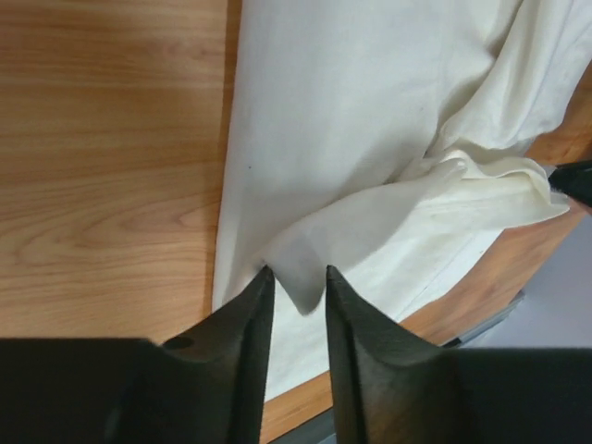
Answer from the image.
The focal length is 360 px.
I want the one farther from the camera, point (393, 73) or point (56, 206).
A) point (393, 73) B) point (56, 206)

A

From the camera's point of view, is point (306, 309) or point (397, 203) farther away?
A) point (397, 203) B) point (306, 309)

A

How far is point (79, 154) from where the picture was taken?
A) 11.4 centimetres B) 5.5 centimetres

A

Depth comparison between point (274, 269) and point (197, 99): which is farther?
A) point (274, 269) B) point (197, 99)

A

How far does point (79, 154) sit from point (397, 203)?
A) 6.2 centimetres B) 4.0 centimetres C) 9.5 centimetres D) 14.5 centimetres

D

Please give distance of point (197, 99) from point (274, 269).
A) 2.1 centimetres B) 3.9 centimetres C) 7.2 centimetres D) 1.1 centimetres

C

